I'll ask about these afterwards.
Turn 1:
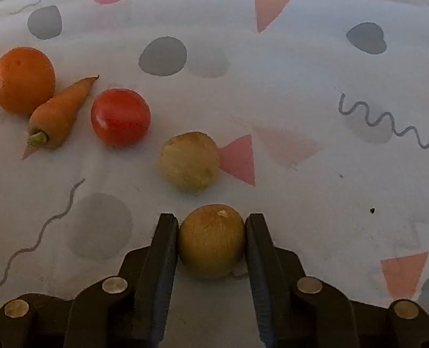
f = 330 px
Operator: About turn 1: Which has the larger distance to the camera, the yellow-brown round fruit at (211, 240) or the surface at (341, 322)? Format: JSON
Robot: {"answer": "yellow-brown round fruit at (211, 240)"}
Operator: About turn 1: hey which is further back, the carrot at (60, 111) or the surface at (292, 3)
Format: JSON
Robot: {"answer": "surface at (292, 3)"}
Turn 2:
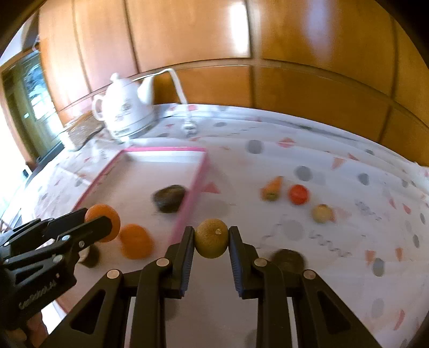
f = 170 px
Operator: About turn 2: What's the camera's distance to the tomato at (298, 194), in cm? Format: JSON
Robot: {"answer_cm": 20.2}
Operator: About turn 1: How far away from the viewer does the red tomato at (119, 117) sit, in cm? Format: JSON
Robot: {"answer_cm": 14.4}
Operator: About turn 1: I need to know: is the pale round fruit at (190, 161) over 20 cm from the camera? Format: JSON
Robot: {"answer": false}
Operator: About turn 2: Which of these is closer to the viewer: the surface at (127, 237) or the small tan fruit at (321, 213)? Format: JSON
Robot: {"answer": "surface at (127, 237)"}
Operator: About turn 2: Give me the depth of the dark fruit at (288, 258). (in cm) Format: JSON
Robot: {"answer_cm": 14.0}
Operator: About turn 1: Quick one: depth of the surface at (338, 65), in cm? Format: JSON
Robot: {"answer_cm": 18.4}
